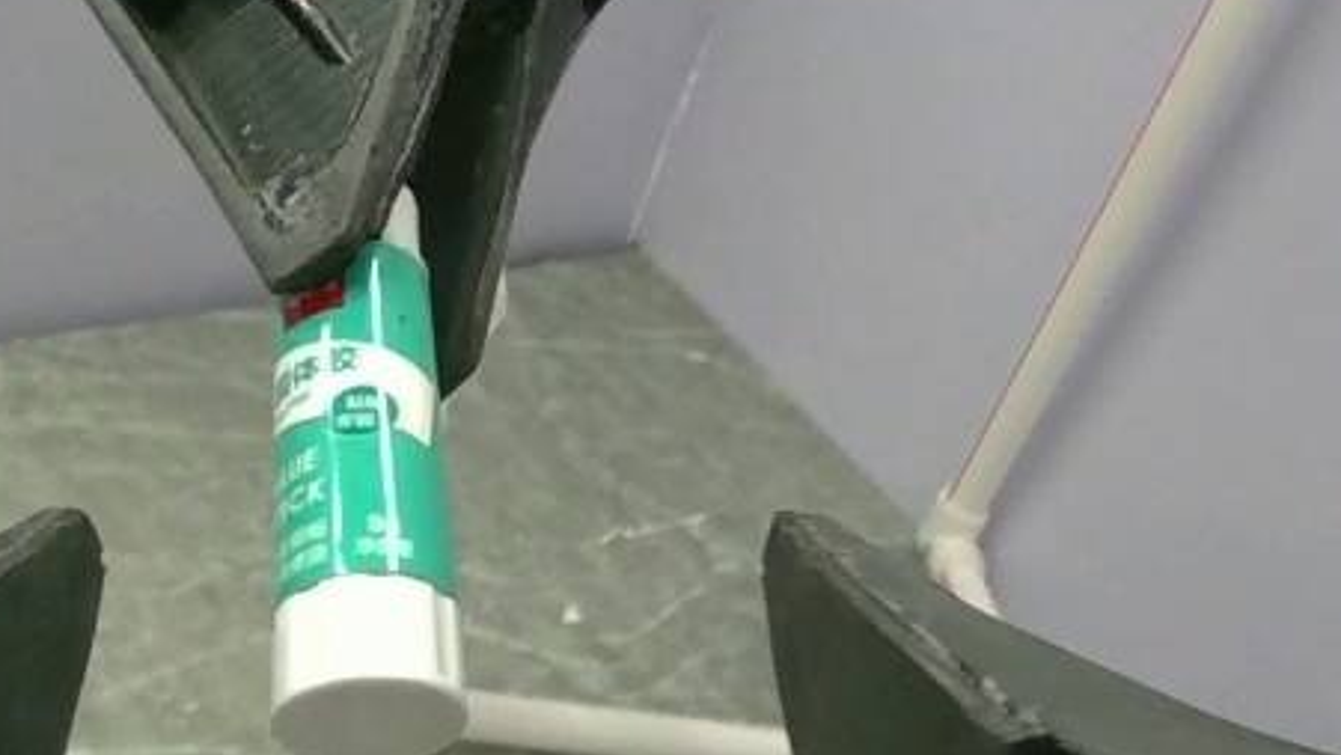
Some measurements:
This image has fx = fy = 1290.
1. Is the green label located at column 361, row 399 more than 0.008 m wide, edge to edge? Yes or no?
yes
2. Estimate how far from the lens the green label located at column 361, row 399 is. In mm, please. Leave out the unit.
141
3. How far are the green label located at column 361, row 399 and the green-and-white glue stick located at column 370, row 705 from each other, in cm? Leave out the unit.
3.4
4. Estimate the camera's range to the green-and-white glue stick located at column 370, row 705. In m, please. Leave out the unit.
0.125
